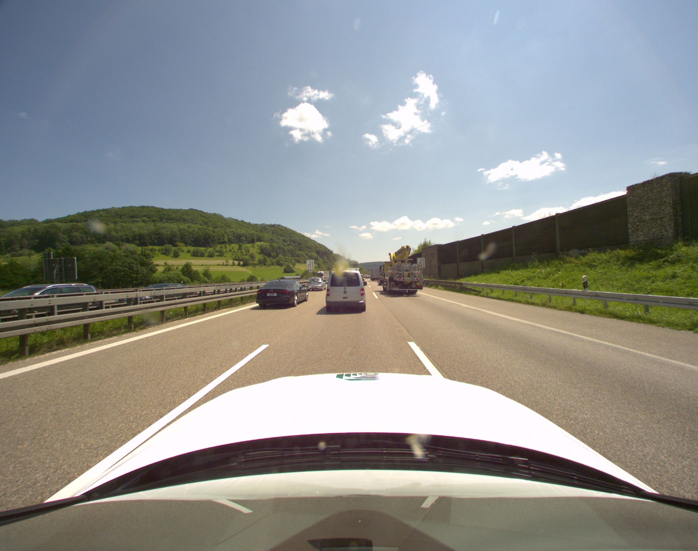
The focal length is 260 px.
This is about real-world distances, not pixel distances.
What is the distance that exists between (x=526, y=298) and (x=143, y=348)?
15.9 m

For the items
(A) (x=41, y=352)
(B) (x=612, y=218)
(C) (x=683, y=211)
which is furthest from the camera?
(B) (x=612, y=218)

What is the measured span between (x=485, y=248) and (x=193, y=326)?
29.0 meters

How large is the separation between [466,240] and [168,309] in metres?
31.5

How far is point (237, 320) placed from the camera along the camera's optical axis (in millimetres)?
9568

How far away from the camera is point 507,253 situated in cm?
2560

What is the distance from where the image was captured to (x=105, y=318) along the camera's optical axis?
720cm

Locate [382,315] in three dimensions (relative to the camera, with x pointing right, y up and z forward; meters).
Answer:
(1.11, -1.58, 10.16)

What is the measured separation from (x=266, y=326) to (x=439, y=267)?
35060mm

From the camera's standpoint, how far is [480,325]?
769cm

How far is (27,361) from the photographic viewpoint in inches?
195

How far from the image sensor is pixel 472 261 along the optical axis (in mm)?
31469

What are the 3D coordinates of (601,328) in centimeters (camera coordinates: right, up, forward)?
(659, -145, 694)

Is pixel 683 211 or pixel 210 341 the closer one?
pixel 210 341

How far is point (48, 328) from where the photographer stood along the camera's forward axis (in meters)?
5.87

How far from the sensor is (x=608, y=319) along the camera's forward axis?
27.3 ft

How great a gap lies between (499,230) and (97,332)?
1170 inches

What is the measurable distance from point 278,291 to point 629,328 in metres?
12.1

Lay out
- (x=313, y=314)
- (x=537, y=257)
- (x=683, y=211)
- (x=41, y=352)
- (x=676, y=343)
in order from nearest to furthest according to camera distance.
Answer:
(x=676, y=343), (x=41, y=352), (x=313, y=314), (x=683, y=211), (x=537, y=257)

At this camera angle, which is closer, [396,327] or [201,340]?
[201,340]

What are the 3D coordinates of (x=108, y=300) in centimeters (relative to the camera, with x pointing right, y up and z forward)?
(-708, -76, 752)

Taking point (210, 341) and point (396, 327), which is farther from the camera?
point (396, 327)

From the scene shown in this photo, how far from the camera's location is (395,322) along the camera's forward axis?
8555 millimetres
